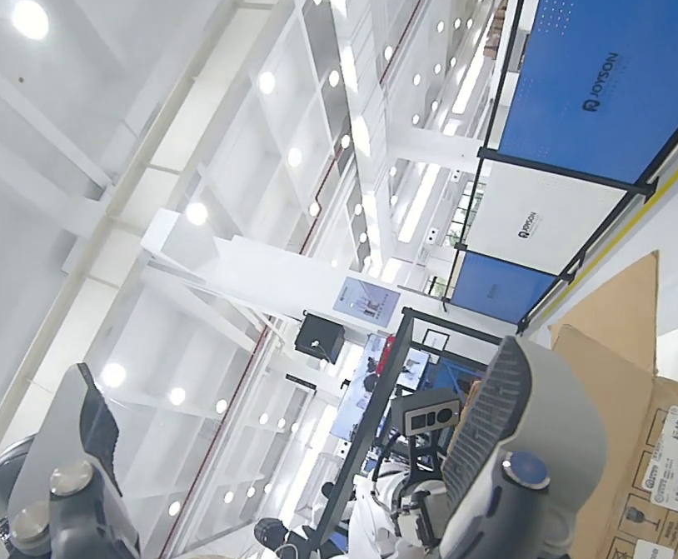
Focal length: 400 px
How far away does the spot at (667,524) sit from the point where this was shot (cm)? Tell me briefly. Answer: In camera coordinates, the spot at (667,524) has a depth of 32.7 centimetres.
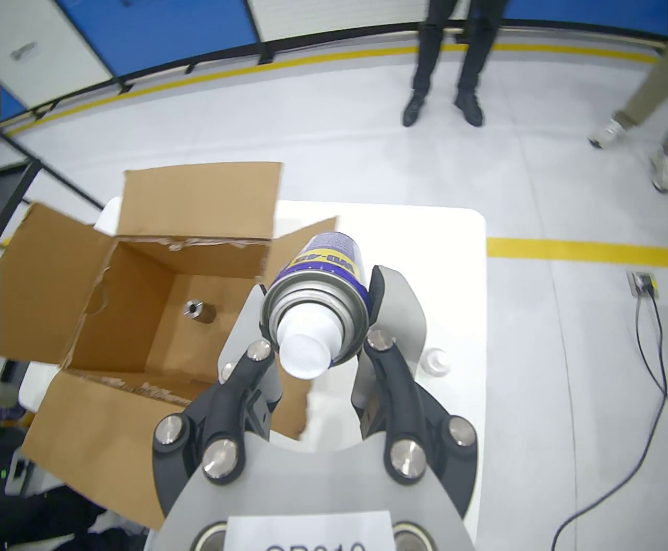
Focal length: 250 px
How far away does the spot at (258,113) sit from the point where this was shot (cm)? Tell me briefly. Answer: In camera coordinates, the spot at (258,113) has a depth of 180.1 centimetres.
